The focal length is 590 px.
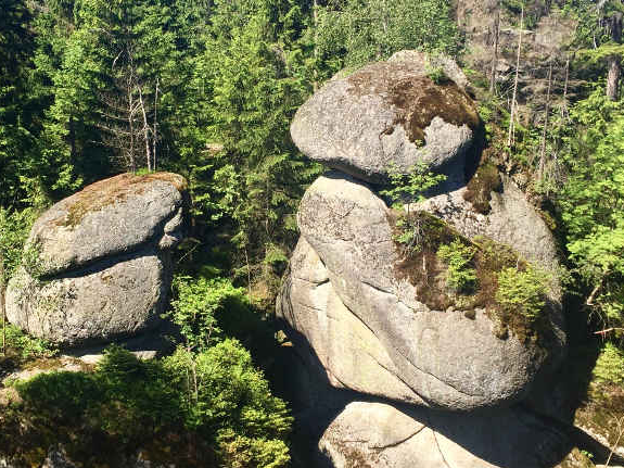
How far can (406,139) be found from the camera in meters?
16.7

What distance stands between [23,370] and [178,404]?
4.02m

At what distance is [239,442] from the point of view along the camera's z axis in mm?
14817

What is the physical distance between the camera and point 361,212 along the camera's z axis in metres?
17.0

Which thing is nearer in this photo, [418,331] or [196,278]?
[418,331]

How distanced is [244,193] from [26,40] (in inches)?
513

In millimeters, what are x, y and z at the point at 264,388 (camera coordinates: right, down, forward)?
(-1305, 4095, 15686)

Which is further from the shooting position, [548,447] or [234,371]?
[548,447]

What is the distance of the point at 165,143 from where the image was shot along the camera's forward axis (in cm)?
2208

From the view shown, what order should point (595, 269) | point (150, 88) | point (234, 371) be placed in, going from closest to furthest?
point (234, 371) → point (595, 269) → point (150, 88)

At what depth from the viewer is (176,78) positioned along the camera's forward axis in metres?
22.0

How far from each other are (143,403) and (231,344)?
2.75 m

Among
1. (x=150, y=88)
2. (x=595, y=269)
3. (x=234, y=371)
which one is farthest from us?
(x=150, y=88)

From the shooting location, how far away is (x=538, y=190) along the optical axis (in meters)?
19.4

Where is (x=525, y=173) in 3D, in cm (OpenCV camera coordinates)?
(683, -197, 1974)

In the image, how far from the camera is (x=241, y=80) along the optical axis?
2062 centimetres

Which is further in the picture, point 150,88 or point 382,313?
point 150,88

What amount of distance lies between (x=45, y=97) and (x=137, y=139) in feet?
16.7

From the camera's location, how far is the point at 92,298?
15.1 metres

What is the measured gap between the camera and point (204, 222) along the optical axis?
2213 cm

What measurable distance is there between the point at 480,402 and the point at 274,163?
32.5 ft

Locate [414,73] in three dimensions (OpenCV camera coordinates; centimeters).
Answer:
(298, -479, 1785)

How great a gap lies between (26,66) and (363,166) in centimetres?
1485
